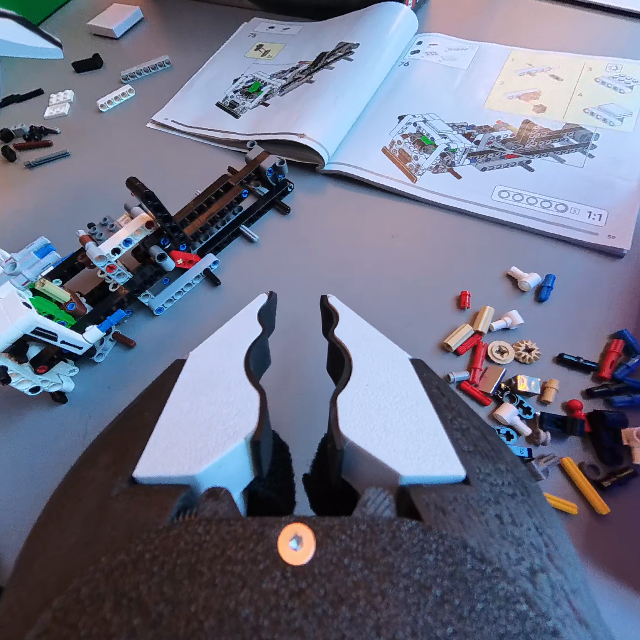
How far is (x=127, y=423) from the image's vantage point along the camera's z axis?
7.1 centimetres

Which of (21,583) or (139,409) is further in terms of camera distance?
(139,409)

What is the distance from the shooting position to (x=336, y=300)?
0.13 m

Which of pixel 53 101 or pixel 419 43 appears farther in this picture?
pixel 53 101

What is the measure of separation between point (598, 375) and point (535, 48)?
10.98 inches

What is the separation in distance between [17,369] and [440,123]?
0.31 metres

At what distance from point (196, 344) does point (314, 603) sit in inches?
6.63

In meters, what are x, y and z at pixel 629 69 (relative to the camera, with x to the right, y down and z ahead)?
(0.225, -0.183, 0.251)

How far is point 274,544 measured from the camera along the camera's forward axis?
4.8cm

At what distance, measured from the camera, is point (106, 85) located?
32.8 cm

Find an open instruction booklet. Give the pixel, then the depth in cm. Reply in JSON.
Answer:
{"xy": [412, 120], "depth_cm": 24.8}

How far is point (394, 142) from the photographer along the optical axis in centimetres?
24.0

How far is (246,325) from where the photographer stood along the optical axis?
10.8 cm

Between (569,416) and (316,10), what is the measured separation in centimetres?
41.6

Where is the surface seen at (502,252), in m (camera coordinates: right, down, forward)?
(0.109, -0.040, 0.198)

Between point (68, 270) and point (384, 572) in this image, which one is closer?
point (384, 572)

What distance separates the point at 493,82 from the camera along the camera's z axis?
260mm

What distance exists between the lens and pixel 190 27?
35.8 cm

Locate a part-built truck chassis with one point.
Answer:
[92,272]
